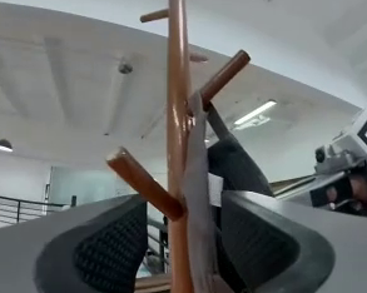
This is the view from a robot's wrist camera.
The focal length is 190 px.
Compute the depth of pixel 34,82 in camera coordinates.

10.4 feet.

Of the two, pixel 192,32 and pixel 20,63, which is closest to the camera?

Pixel 192,32.

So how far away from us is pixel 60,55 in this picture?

8.4 feet.

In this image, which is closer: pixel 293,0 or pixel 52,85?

Pixel 293,0.

